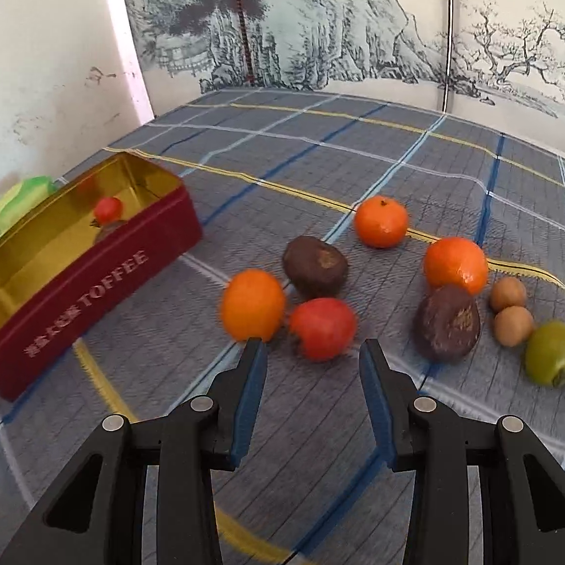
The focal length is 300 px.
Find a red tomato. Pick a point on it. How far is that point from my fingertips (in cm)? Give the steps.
Where the fingertips would meet: pixel (313, 351), depth: about 12.9 cm
Red tomato: pixel (322, 323), depth: about 14.4 cm
Ahead = object depth - fingertip depth = 14.4 - 12.9 = 1.5 cm
Right of the fingertips: about 0.5 cm
Down from the fingertips: about -1.0 cm
Straight-line distance = sqrt(ahead^2 + right^2 + down^2) = sqrt(1.5^2 + 0.5^2 + (-1.0)^2) = 1.9 cm
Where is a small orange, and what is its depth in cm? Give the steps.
Location: (253, 297)
Opposite edges: (246, 339), (260, 269)
Apparent size = sqrt((260 - 246)^2 + (339 - 269)^2) = 71 px
Real size: about 3.8 cm
Distance = focal length * real size / apparent size = 300 * 3.8 / 71 = 16.1 cm
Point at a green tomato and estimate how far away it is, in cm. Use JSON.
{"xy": [554, 348], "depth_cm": 11.5}
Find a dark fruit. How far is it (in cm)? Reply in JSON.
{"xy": [445, 332], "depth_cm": 13.6}
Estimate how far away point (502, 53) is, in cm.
39.4
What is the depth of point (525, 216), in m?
0.235
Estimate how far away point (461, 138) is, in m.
0.359
